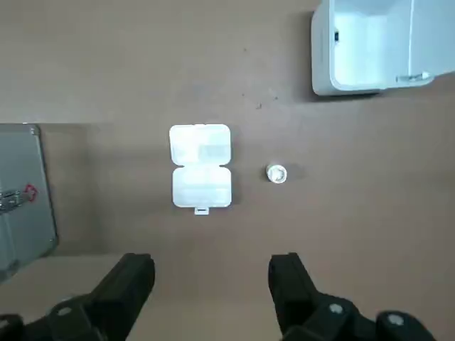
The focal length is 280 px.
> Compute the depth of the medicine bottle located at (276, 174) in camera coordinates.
19.1 inches
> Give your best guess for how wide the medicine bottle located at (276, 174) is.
1.4 inches
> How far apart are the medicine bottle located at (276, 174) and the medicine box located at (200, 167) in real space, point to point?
5.5 inches
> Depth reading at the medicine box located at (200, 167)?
20.3 inches
